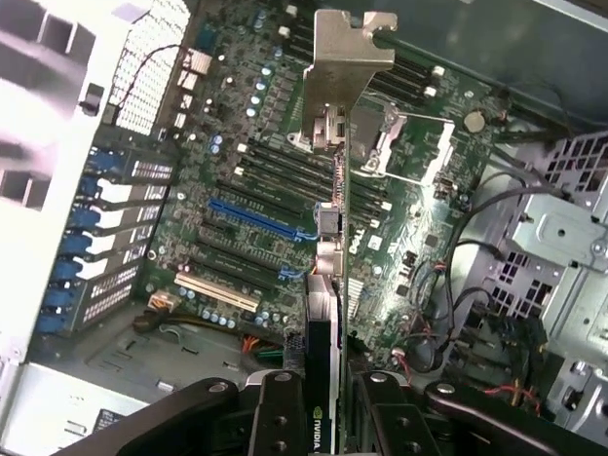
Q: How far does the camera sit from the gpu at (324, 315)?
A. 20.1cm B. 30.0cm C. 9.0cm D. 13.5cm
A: D. 13.5cm
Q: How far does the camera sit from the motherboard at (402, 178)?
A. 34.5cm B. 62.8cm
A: A. 34.5cm
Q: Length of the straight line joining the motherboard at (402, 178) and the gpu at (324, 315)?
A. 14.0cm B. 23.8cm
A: B. 23.8cm
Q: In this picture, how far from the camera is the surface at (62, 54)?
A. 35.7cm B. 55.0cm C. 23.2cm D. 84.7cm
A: A. 35.7cm
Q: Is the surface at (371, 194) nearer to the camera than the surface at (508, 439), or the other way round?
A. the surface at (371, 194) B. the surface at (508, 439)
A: B. the surface at (508, 439)
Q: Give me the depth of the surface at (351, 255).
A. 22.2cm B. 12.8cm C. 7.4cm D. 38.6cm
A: D. 38.6cm
